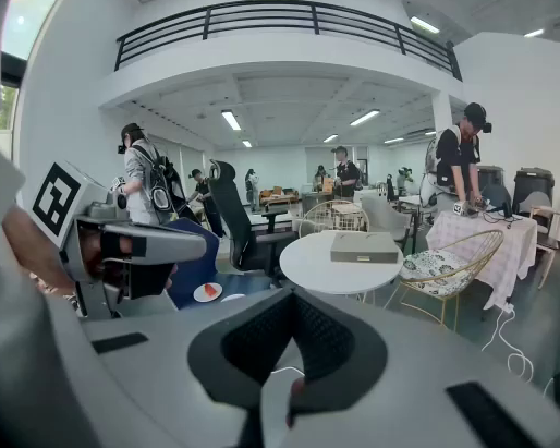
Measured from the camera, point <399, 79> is one hundred forty-seven centimetres away.
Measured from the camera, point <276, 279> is one hundred twenty-eight centimetres away.
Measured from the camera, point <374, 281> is forty-three centimetres away.
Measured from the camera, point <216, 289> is eighty-five centimetres away.
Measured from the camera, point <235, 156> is five hundred forty-eight centimetres away.
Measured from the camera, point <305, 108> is three hundred thirty centimetres away.
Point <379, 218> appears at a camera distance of one hundred twenty centimetres.
